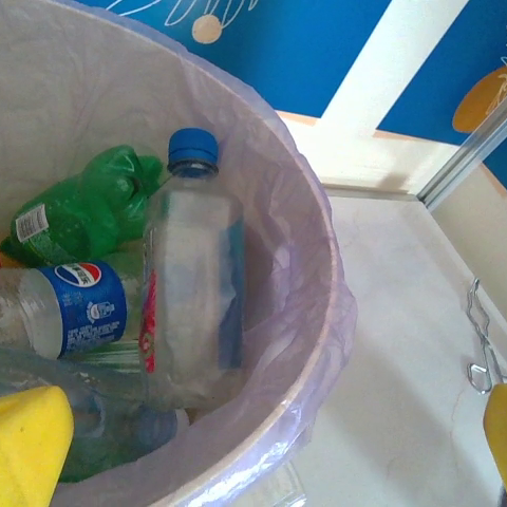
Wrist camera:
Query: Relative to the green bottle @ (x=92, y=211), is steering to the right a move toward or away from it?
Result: away from
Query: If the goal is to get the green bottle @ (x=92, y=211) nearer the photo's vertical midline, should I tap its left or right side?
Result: left
